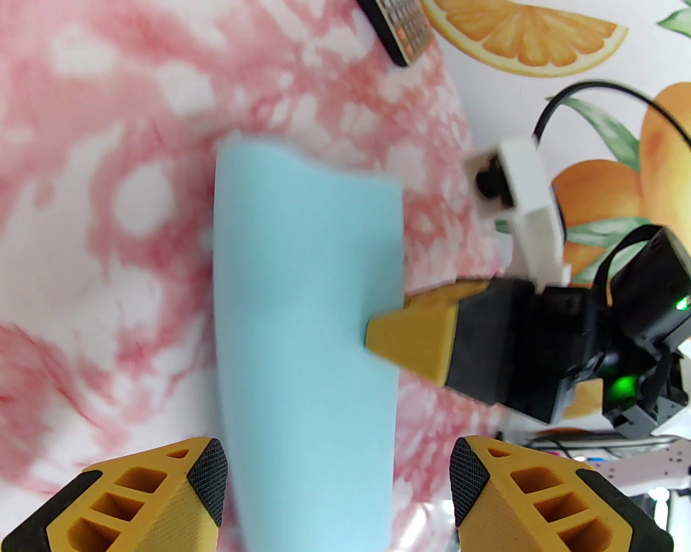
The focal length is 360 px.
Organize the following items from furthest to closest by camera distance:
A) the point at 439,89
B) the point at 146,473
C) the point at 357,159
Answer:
the point at 439,89, the point at 357,159, the point at 146,473

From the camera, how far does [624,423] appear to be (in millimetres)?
176

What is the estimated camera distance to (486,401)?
0.154m

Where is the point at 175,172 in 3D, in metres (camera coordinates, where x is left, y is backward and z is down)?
(0.065, -0.135, -0.043)

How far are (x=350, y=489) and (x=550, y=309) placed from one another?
0.435ft

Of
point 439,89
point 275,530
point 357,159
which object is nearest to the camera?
point 275,530

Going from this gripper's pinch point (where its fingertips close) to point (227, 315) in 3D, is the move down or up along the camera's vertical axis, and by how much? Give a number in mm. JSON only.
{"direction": "up", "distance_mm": 32}

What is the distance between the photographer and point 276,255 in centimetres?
13.7

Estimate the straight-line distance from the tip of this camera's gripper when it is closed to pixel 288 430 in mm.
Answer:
51

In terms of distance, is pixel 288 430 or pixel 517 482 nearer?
pixel 517 482

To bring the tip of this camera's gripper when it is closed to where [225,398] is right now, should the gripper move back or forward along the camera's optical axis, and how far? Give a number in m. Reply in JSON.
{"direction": "forward", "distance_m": 0.046}

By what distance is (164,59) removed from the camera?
0.418ft

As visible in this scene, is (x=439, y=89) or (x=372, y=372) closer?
(x=372, y=372)

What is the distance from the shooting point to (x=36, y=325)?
0.088 meters

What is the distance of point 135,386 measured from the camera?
0.116 meters

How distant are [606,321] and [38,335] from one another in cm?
28.3

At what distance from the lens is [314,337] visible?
0.481 feet

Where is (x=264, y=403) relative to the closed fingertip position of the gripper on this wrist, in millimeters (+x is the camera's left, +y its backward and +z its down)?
(22, -44, 3)

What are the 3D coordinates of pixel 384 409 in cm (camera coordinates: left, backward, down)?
(-2.4, -17.0, 6.5)

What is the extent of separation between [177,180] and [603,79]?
58.7 centimetres

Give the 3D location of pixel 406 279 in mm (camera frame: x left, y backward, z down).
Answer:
(-55, -278, 1)

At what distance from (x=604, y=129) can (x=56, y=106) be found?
24.80 inches

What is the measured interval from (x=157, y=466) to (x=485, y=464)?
0.252 ft

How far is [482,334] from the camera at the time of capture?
0.492 ft

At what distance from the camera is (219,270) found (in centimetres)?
13.6

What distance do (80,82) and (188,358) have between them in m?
0.122

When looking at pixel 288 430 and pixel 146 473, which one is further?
pixel 288 430
